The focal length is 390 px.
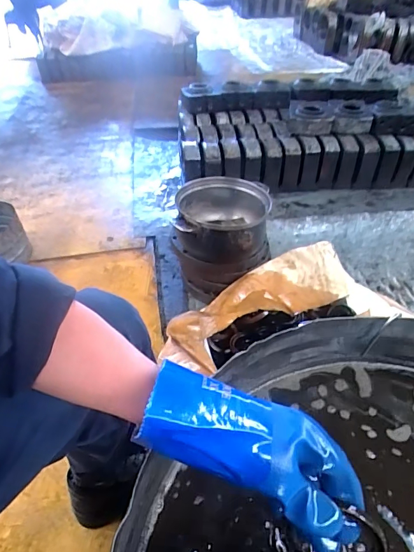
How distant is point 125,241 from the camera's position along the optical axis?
4.328 feet

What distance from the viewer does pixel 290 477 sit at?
1.086 feet

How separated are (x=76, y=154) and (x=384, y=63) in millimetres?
1750

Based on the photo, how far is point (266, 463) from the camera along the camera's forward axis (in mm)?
332

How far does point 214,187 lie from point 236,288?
27.3 centimetres

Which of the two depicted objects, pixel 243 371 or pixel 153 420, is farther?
pixel 243 371

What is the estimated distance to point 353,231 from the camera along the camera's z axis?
123.0 cm

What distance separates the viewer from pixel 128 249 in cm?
128.2

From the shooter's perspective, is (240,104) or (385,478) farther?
(240,104)

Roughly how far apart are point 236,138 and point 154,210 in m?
0.426

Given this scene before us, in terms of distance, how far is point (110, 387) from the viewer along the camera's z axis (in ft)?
1.145

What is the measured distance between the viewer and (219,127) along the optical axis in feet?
5.184

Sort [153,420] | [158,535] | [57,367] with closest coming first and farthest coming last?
1. [153,420]
2. [57,367]
3. [158,535]

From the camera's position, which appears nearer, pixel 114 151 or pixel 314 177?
pixel 314 177

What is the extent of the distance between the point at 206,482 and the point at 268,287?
0.551 m

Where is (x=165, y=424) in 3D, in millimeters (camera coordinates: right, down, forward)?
(-32, 117, 308)

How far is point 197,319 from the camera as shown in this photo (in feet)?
2.816

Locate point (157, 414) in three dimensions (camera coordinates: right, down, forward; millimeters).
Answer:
(-39, 108, 305)

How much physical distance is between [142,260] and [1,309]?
930 millimetres

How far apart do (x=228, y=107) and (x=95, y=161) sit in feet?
2.083

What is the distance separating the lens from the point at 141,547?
40.9 cm

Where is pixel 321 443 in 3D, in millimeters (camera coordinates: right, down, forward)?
(101, 147, 343)

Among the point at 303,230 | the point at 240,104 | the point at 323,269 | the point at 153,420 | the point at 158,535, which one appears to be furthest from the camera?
the point at 240,104
